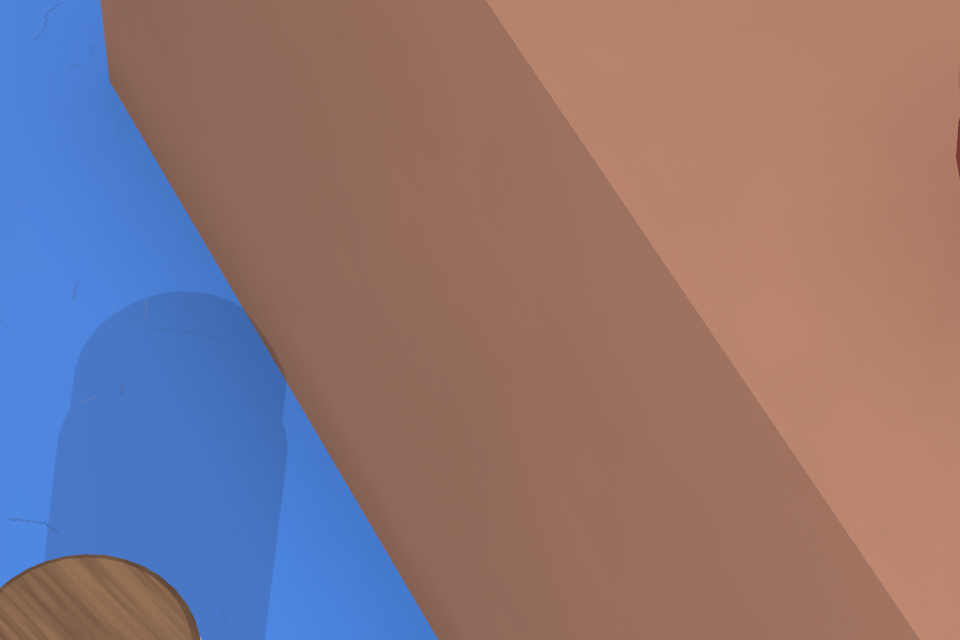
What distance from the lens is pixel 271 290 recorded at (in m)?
0.94

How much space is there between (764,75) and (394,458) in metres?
0.26

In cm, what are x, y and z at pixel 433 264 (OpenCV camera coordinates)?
(-1.1, -1.3, 77.3)

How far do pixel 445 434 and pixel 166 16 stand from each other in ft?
0.56

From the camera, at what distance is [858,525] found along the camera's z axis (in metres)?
0.60

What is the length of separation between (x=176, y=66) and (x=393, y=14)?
22.1 centimetres

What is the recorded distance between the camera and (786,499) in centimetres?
61.7

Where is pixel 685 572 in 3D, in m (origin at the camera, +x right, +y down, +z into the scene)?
(0.044, 0.054, 0.690)

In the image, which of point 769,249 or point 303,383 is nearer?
point 769,249

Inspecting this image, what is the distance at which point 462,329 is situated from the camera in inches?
30.39

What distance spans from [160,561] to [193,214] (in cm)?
11.8

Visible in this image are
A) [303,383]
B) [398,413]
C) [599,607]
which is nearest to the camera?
[599,607]

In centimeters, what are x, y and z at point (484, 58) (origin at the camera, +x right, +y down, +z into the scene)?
(0.1, -5.5, 67.8)

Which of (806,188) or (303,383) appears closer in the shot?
(806,188)

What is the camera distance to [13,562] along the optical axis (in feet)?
3.04

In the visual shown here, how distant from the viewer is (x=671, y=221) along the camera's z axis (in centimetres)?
63.3

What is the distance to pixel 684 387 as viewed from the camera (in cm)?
64.5

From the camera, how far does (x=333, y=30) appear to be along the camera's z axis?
772 mm

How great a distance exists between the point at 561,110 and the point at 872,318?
77 millimetres

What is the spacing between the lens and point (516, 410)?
757 mm

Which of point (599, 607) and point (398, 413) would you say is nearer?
point (599, 607)

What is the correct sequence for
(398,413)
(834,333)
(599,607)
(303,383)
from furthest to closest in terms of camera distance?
1. (303,383)
2. (398,413)
3. (599,607)
4. (834,333)

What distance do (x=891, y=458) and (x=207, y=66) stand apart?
346 millimetres
